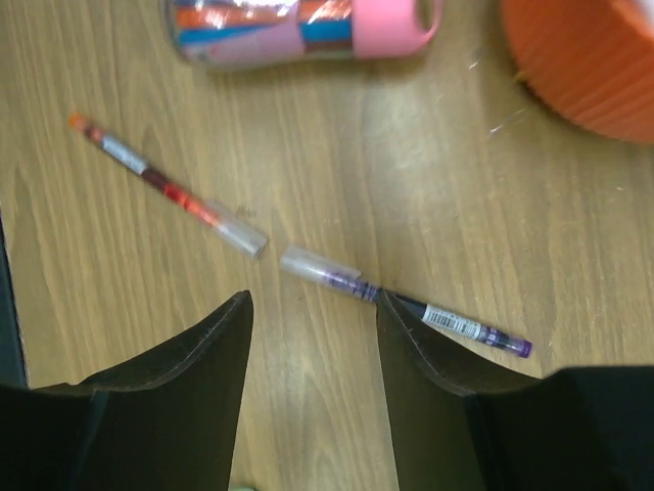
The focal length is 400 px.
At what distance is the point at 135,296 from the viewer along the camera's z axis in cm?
24.5

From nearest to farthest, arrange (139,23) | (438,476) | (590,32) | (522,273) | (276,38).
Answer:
(438,476) < (590,32) < (276,38) < (522,273) < (139,23)

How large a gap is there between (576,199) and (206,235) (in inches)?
8.10

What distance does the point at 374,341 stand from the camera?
226 millimetres

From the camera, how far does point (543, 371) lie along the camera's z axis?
21.4cm

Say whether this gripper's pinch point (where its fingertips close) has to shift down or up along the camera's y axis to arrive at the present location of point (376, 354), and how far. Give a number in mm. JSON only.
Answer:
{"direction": "down", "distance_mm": 40}

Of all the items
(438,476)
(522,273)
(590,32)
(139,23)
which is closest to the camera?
(438,476)

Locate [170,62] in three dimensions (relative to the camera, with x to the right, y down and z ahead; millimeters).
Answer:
(-95, -110, 238)

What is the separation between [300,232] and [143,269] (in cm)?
10.1

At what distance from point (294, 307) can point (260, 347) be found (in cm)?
3.2

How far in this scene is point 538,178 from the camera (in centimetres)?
21.2

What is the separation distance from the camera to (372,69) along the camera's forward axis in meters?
0.222

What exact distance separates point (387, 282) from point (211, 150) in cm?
12.8

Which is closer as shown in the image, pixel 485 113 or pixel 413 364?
pixel 413 364

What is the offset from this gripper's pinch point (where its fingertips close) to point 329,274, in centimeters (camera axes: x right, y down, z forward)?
(0.6, -0.5, 7.2)

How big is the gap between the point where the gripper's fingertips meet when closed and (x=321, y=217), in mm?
87

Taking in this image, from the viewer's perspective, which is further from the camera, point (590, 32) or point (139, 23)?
point (139, 23)

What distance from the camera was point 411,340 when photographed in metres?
0.096

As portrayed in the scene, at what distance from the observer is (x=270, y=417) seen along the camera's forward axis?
9.26 inches

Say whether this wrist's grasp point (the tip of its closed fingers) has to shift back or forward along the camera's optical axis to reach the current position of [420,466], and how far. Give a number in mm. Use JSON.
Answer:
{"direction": "back", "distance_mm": 70}

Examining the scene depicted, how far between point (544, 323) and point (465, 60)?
0.148 metres

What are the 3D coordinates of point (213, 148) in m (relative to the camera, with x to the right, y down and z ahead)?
(-0.069, -0.058, 0.236)

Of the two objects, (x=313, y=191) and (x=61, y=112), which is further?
(x=61, y=112)

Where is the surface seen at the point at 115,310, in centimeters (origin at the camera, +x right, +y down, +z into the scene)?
(-13.3, 3.9, 24.7)

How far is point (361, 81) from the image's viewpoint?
22.3 cm

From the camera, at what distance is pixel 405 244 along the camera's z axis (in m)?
0.222

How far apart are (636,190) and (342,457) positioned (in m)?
0.215
